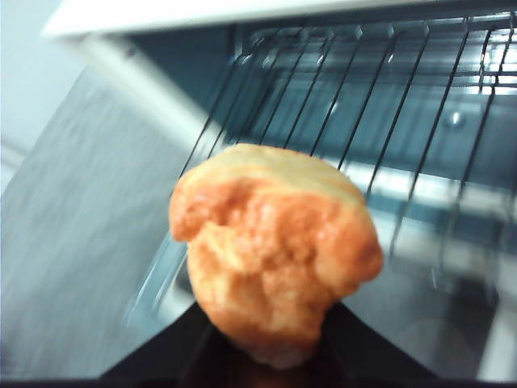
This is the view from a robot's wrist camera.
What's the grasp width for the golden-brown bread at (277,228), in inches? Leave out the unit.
1.8

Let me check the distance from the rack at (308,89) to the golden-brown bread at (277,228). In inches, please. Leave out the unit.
11.5

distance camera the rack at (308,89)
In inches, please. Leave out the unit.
13.5

